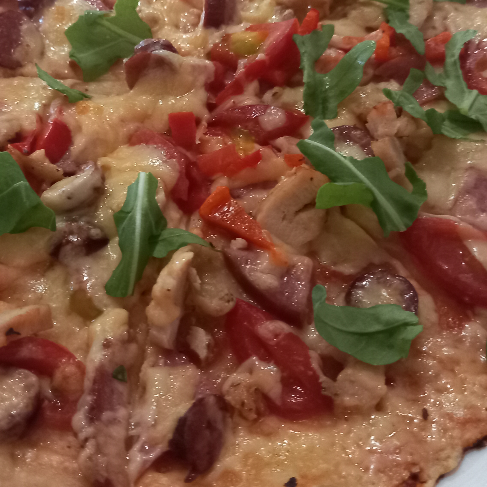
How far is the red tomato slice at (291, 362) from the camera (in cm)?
16.0
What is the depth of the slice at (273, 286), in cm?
16.6
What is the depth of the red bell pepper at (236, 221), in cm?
18.1
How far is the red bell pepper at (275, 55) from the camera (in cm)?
21.4
